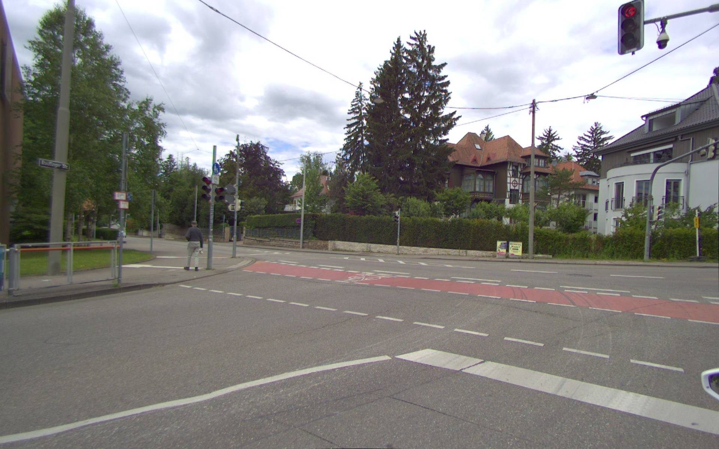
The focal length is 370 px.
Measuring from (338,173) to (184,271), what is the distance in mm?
49306

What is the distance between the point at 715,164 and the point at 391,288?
32.5m

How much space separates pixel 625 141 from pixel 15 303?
43.7m

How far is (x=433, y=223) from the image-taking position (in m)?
28.5

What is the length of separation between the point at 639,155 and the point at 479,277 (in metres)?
33.3

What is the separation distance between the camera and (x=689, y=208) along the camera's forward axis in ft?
88.9

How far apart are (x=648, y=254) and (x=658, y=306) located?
65.1 ft

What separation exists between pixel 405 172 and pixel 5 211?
3557cm

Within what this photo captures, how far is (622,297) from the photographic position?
7987 millimetres

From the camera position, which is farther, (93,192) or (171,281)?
(93,192)

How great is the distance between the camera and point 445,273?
39.2ft

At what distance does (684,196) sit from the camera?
29.8 m

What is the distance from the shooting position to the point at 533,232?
25.3m

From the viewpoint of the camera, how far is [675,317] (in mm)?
6317

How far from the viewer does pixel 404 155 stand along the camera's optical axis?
39.8m

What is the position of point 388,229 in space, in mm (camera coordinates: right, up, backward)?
(2178, -216, -30274)

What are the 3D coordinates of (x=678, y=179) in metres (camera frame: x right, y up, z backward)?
(25.82, 3.76, -30.10)

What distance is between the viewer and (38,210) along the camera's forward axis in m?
23.0

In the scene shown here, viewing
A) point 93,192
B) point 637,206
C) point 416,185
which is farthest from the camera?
point 416,185

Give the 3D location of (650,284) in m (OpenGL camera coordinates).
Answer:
(8.09, -1.54, -10.36)

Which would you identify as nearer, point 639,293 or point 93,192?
point 639,293

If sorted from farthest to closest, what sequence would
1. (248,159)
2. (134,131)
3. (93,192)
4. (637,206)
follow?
(248,159) → (637,206) → (134,131) → (93,192)

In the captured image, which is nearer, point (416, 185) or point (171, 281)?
point (171, 281)
